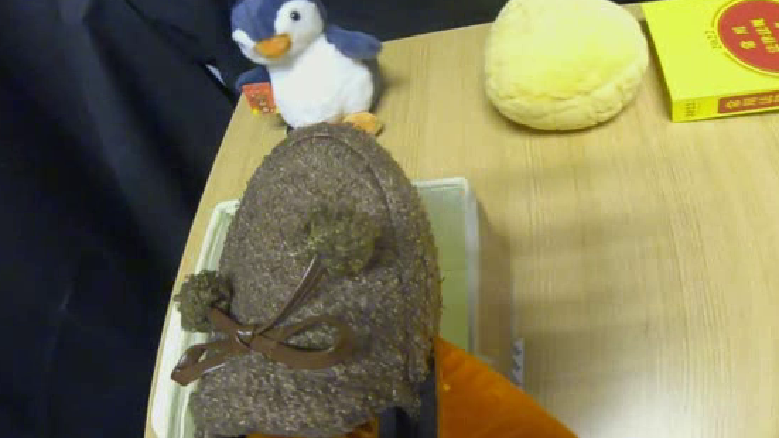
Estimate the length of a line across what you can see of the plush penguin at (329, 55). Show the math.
Actual size ≈ 14.6 cm
Edge pixels: (245, 55), (376, 55)
Apparent size = 376 - 245 = 131 px
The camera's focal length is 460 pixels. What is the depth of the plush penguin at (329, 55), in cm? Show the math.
Distance = focal length * actual size / apparent size = 460 * 14.6 / 131 = 51.3 cm
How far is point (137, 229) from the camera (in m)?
0.839
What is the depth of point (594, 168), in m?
0.446
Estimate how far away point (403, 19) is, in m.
0.745
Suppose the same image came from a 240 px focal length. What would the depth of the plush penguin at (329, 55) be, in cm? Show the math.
Distance = focal length * actual size / apparent size = 240 * 14.6 / 131 = 26.7 cm
